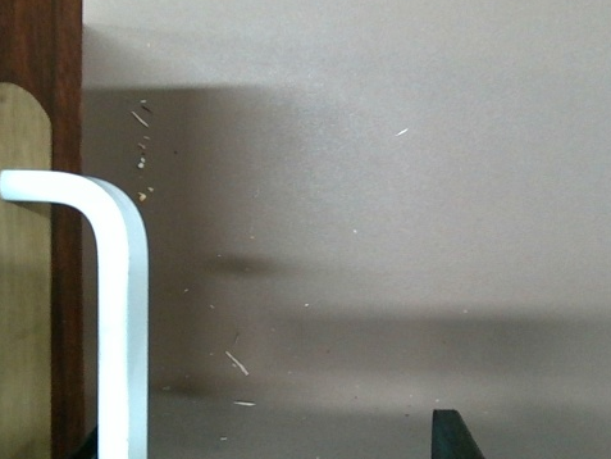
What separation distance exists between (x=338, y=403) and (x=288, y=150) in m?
0.134

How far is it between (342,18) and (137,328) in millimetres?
193

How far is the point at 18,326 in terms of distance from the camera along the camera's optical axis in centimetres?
12.7

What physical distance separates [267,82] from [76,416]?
0.175 metres

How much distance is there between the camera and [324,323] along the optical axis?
256 mm

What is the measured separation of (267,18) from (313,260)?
126mm

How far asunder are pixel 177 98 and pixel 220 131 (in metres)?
0.029

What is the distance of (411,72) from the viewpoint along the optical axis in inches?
9.66

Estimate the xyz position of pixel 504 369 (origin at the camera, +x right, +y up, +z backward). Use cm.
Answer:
(10.0, -7.1, -24.5)

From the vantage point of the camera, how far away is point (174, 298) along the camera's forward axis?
0.267 metres

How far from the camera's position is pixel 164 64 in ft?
0.863

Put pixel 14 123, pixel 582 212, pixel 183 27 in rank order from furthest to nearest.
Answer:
1. pixel 183 27
2. pixel 582 212
3. pixel 14 123

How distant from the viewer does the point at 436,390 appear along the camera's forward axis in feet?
0.820

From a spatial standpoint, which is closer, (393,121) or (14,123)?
(14,123)

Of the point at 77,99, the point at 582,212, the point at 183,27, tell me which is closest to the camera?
the point at 77,99

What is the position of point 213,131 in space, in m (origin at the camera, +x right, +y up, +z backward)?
(-0.048, 0.051, -0.261)

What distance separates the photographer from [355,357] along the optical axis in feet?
0.837

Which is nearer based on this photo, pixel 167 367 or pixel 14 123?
pixel 14 123

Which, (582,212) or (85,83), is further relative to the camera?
(85,83)

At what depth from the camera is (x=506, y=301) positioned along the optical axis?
0.243 meters

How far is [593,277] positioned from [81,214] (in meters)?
0.227

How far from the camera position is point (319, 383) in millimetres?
258

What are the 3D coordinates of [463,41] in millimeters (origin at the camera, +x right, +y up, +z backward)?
(77, 92, -241)
